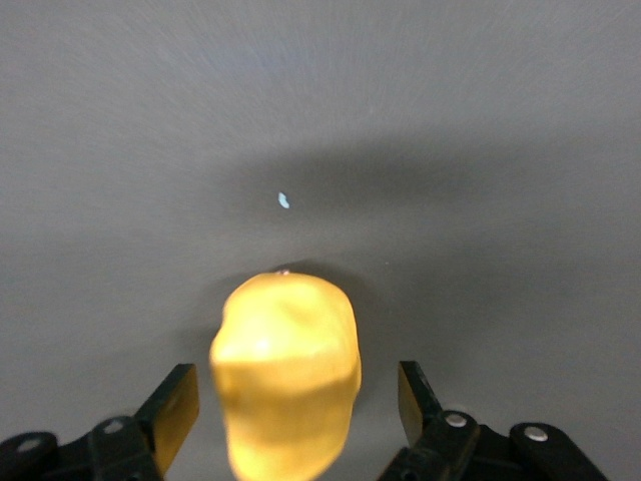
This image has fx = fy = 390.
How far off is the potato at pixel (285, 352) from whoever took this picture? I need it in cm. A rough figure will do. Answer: Approx. 14cm
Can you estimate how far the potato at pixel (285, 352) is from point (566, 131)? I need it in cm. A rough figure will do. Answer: Approx. 14cm
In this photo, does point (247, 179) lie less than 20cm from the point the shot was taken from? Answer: Yes
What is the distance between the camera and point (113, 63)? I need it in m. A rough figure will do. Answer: Approx. 0.14m
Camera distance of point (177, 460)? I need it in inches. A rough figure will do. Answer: Approx. 7in
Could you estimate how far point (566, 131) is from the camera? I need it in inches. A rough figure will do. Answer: Approx. 6in
